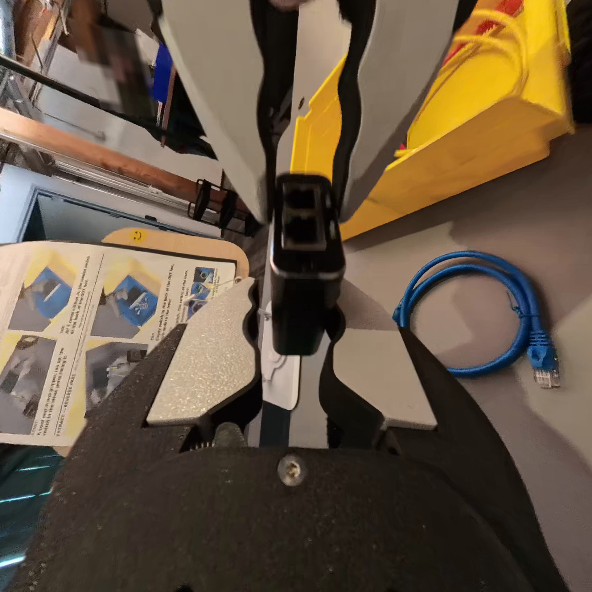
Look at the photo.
From where the picture was taken, the yellow bin at (480,128) is about 18 cm away.
From the camera's viewpoint, the closer of the surface at (245,114) and the surface at (305,326) is the surface at (245,114).
Relative to the camera, the surface at (114,155) is deeper than the surface at (149,263) by 206 cm.
The surface at (349,262) has a depth from the camera of 40 cm.
The camera is separated from the surface at (306,422) by 41 cm.
From where the picture was taken, the surface at (41,213) is about 338 cm away.
